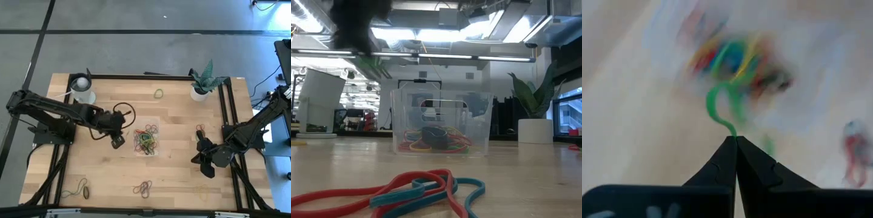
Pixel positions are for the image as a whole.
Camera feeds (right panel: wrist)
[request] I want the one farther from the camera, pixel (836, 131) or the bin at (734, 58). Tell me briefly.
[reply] It would be pixel (836, 131).
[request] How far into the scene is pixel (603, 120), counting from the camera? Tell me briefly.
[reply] 22.4 centimeters from the camera.
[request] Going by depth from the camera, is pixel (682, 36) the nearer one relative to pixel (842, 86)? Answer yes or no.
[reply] Yes
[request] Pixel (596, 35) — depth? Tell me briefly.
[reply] It's roughly 23.3 centimeters from the lens.
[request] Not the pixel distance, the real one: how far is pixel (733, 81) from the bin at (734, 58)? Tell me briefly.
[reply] The distance is about 3.4 centimeters.
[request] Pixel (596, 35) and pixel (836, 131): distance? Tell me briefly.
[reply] I get 36.2 centimeters.
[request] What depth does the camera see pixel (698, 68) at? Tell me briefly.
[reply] Somewhere near 25.9 centimeters.
